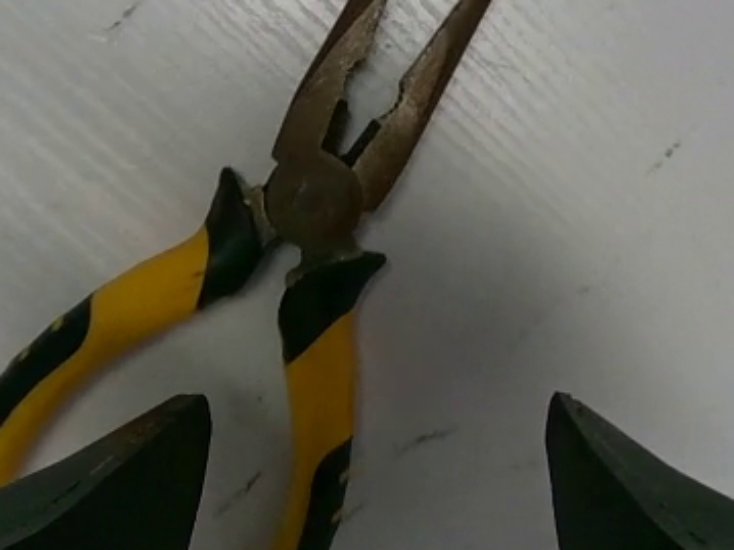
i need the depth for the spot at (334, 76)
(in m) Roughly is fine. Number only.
0.15
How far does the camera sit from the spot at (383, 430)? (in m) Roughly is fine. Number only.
0.18
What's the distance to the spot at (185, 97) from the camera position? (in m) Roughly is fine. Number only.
0.16
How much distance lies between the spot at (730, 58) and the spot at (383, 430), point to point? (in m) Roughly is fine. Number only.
0.11
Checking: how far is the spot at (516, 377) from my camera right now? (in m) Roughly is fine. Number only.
0.17
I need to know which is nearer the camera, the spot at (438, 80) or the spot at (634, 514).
spot at (634, 514)
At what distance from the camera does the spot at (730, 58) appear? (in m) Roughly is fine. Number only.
0.16
